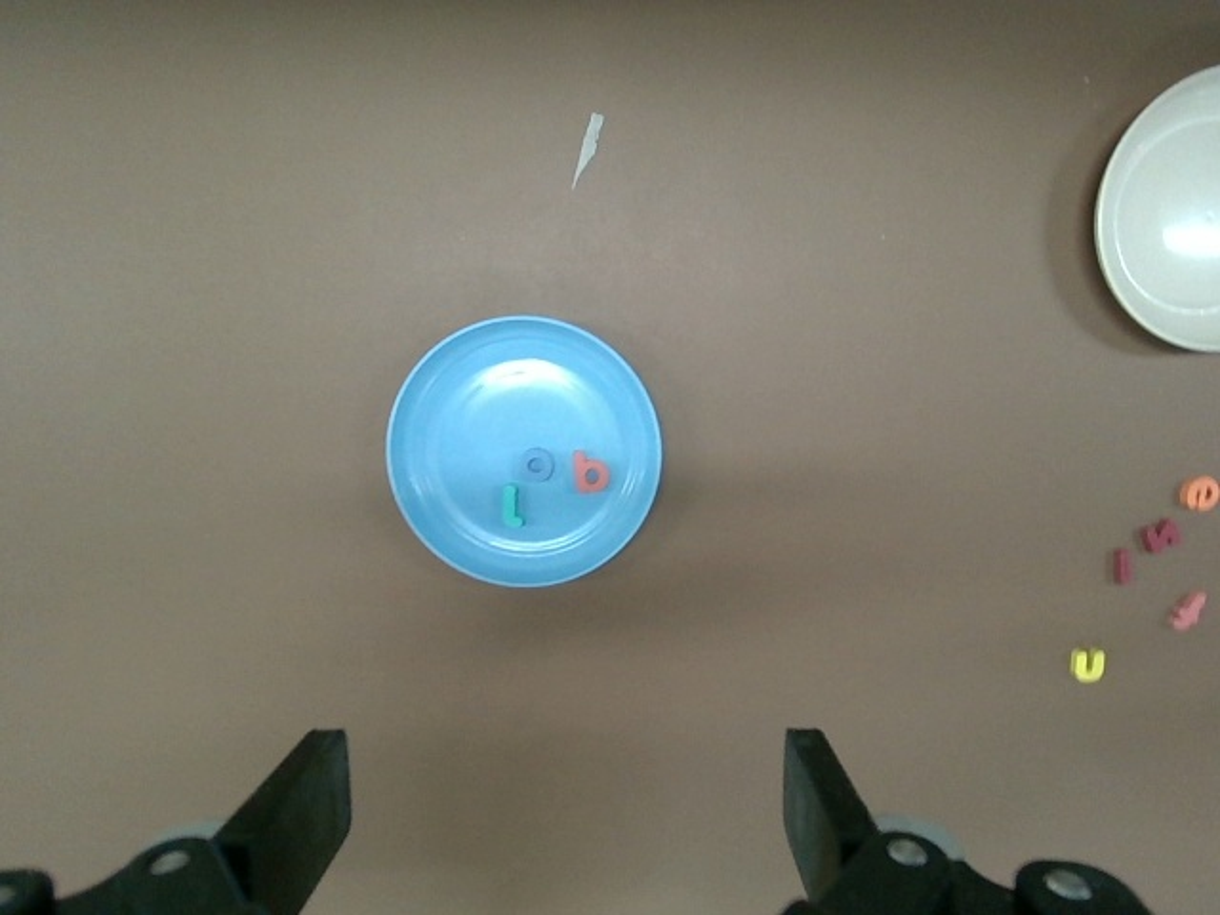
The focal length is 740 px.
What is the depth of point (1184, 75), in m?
0.53
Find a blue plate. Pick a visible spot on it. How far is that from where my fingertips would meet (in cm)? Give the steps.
Where the fingertips would meet: pixel (569, 745), depth ~ 16.4 cm
Blue plate: pixel (523, 439), depth ~ 55.3 cm
Ahead = object depth - fingertip depth = 55.3 - 16.4 = 38.9 cm
Right of the fingertips ~ -5.9 cm
Down from the fingertips ~ -8.2 cm
Straight-line distance = sqrt(ahead**2 + right**2 + down**2) = sqrt(38.9**2 + (-5.9)**2 + (-8.2)**2) = 40.2 cm
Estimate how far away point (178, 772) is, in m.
0.59
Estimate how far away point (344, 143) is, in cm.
52.4
